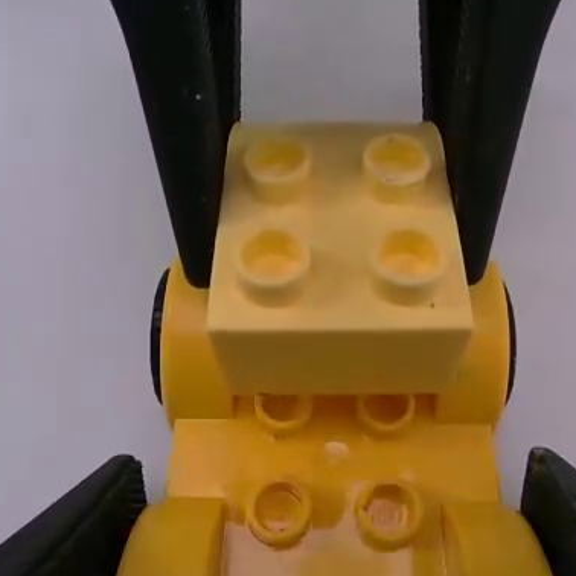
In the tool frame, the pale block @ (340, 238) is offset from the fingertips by 0.1 cm right, 4.3 cm up and 0.1 cm forward.
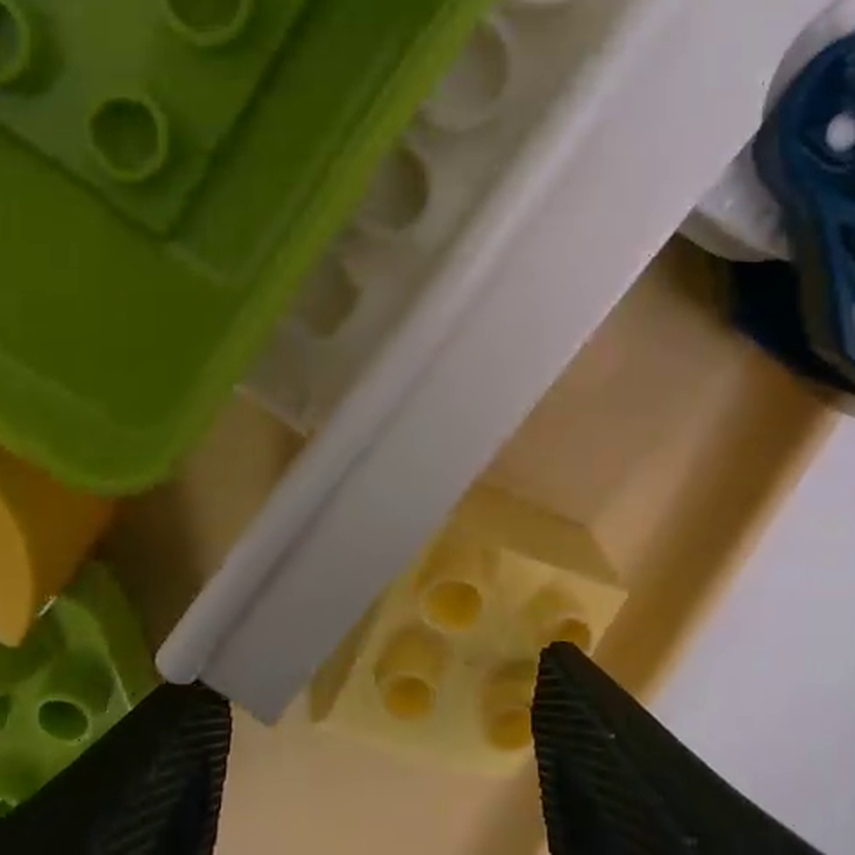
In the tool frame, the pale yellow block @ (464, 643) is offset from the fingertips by 1.1 cm right, 0.7 cm up and 0.0 cm forward.
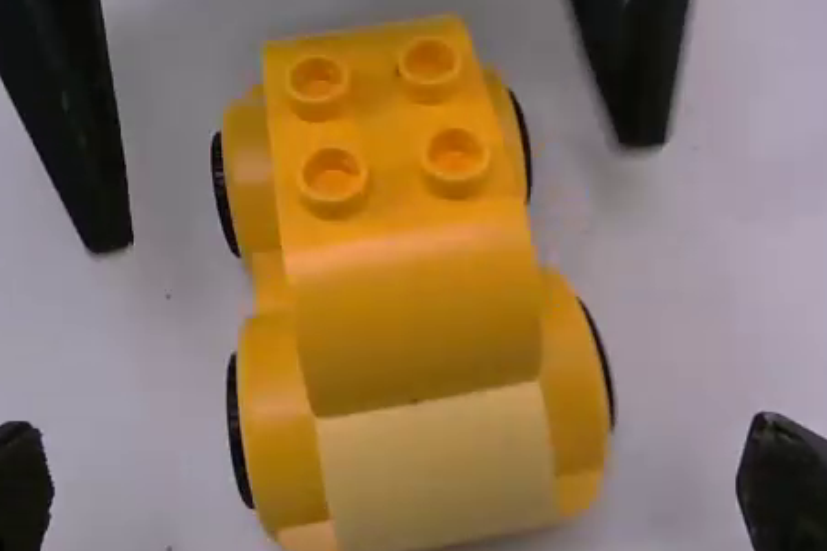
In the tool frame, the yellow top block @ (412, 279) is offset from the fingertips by 0.3 cm right, 2.4 cm up and 0.7 cm forward.
